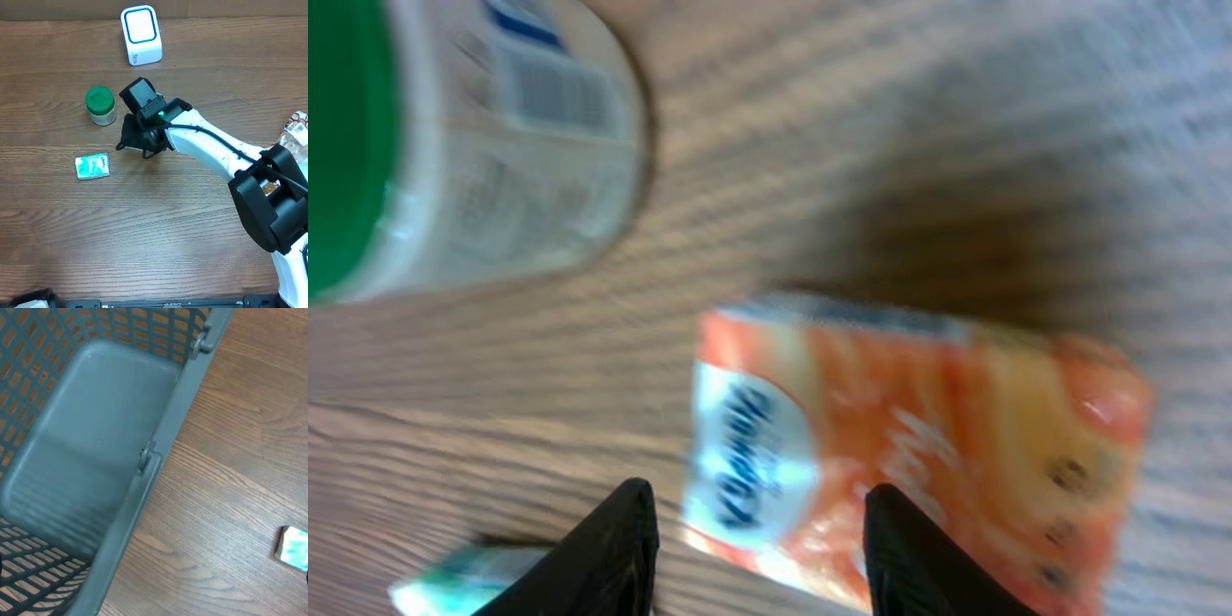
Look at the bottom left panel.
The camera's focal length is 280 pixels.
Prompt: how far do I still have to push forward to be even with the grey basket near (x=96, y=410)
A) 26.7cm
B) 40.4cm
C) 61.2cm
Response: B) 40.4cm

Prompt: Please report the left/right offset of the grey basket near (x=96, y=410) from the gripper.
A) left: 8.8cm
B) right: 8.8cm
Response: A) left: 8.8cm

